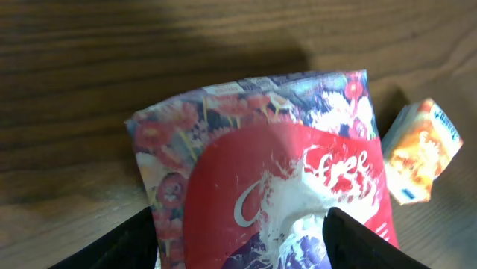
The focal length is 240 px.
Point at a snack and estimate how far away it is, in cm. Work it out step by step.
Position in the image: (421, 140)
Opposite edges: (392, 192), (441, 109)
Size in the image = sqrt((441 - 392)**2 + (192 - 109)**2) = 96 px
Real size ~ 7.5 cm
Depth = focal length * real size / size in the image = 240 * 7.5 / 96 = 18.8 cm
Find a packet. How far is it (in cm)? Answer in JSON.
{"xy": [257, 146], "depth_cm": 9.3}
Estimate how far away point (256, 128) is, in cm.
9.3
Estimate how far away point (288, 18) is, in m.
0.171
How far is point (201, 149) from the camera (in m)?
0.085
